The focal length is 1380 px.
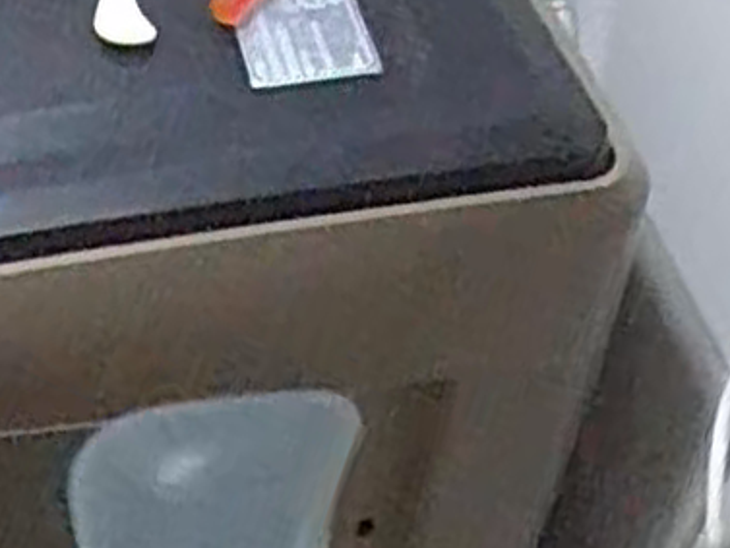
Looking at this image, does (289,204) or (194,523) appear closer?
(194,523)

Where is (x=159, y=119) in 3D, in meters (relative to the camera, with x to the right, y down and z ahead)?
(-0.094, -0.070, 0.631)

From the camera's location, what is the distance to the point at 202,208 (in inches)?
23.04

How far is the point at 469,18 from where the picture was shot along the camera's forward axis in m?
0.694

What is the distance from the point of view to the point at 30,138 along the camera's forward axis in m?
0.621

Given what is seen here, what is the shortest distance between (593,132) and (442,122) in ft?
0.219

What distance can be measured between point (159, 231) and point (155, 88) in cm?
9.2

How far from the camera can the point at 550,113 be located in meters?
0.636

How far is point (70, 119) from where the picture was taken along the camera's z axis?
2.070 ft

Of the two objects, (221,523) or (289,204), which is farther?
(289,204)

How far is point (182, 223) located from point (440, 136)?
0.125 m

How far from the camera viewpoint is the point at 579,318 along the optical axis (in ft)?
2.128

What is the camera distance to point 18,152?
0.615 m

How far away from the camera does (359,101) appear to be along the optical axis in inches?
25.18

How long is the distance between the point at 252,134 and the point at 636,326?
0.881 feet

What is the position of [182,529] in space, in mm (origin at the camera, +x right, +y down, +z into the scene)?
(-52, 73, 392)

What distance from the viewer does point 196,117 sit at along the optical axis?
63.2 cm

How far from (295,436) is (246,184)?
19.3 centimetres

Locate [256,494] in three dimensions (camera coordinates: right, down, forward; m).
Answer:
(-0.033, 0.066, 0.412)

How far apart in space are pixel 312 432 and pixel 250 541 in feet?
0.159
